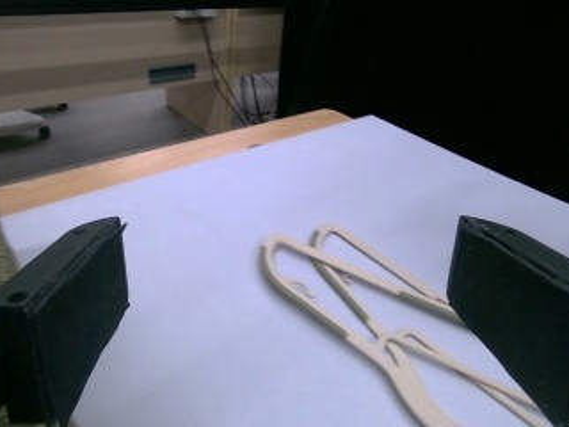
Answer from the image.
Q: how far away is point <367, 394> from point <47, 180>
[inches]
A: 17.3 inches.
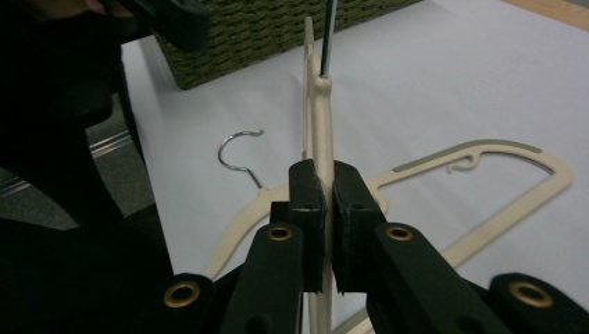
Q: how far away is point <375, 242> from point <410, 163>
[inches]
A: 7.9 inches.
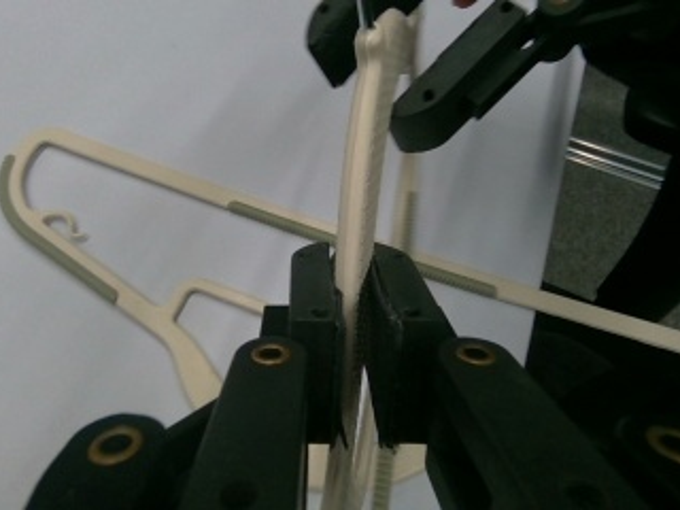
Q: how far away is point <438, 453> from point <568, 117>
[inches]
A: 12.0 inches.
